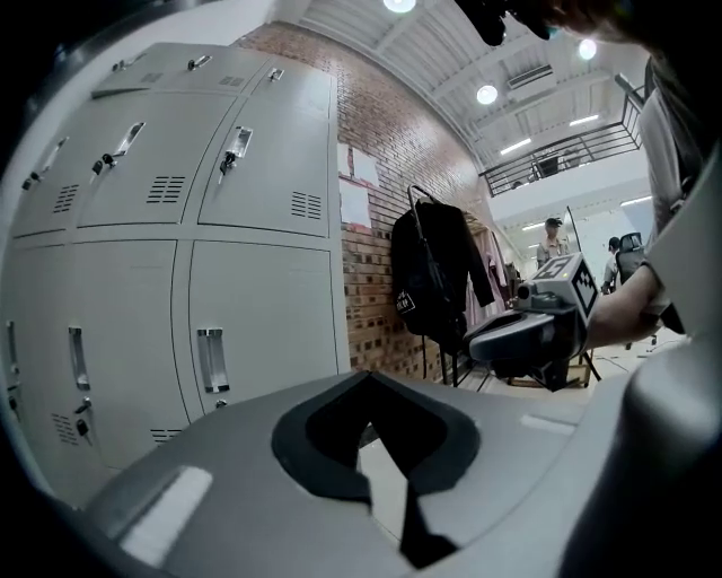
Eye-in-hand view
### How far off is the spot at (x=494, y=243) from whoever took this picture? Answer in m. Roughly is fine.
about 1.2 m

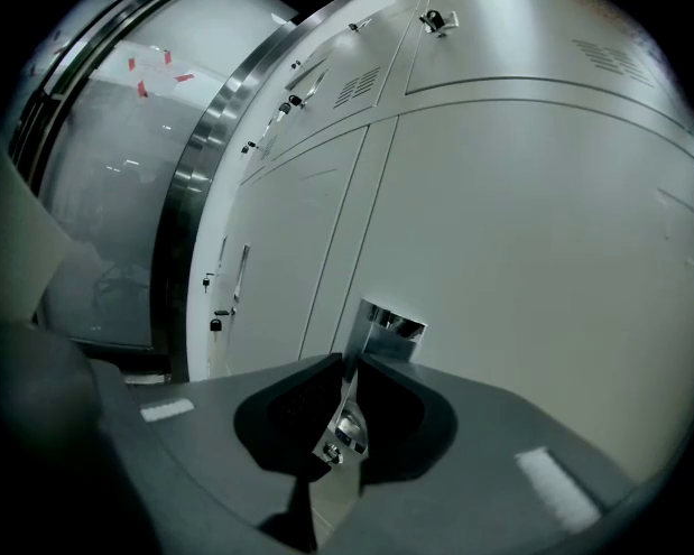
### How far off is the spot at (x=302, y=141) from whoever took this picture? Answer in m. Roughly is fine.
about 0.2 m

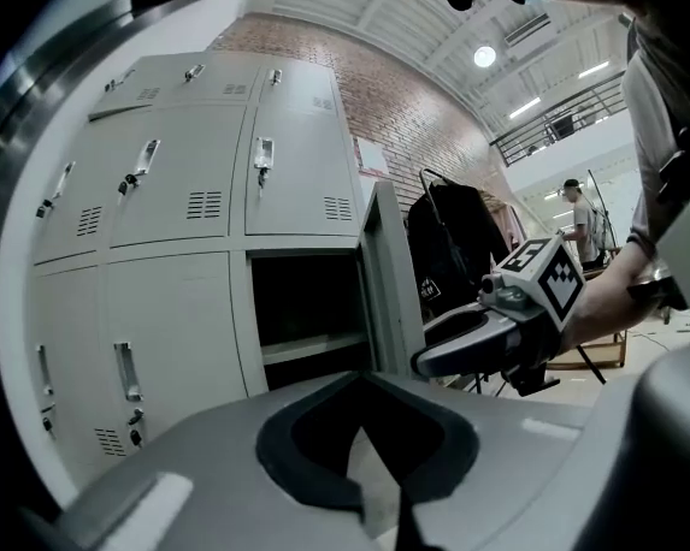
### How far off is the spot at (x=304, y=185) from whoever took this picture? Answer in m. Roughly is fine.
about 0.4 m

